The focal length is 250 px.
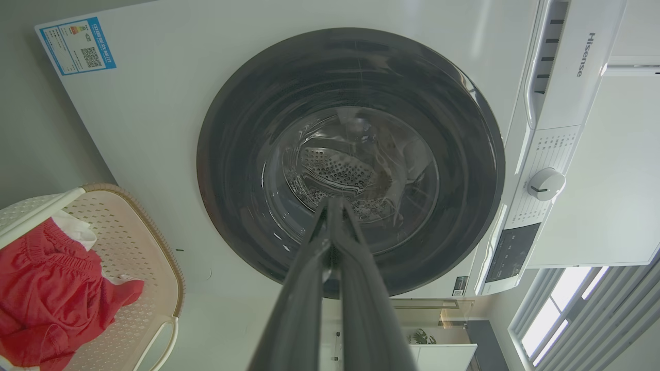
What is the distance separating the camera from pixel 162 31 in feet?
1.12

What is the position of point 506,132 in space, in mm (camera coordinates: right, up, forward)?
(273, 103, 383)

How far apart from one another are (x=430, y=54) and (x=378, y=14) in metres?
0.09

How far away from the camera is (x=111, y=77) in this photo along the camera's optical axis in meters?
0.38

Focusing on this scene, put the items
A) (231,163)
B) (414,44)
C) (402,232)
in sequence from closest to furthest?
(414,44) → (231,163) → (402,232)

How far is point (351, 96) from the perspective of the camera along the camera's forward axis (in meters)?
0.36

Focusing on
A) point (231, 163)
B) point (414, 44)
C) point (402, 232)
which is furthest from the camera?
point (402, 232)

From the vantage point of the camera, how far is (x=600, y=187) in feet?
1.58

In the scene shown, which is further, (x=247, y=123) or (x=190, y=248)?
(x=190, y=248)

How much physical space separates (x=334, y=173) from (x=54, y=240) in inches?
17.25

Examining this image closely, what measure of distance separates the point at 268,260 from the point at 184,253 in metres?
0.20

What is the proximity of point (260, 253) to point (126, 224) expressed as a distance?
8.92 inches

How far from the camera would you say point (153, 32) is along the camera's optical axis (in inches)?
13.45

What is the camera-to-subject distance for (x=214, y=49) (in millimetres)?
347

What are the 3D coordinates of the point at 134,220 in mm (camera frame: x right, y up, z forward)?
(-318, -35, 398)

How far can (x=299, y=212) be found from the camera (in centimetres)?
50.4

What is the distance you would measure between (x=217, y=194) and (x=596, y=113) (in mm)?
663

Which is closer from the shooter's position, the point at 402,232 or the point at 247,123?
the point at 247,123

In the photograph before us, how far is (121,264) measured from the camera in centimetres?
44.4

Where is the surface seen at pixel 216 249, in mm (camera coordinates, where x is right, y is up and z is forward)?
(-242, -108, 529)

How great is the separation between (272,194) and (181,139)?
0.17 meters

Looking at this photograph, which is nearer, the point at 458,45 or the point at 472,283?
the point at 458,45

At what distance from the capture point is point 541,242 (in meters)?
0.56
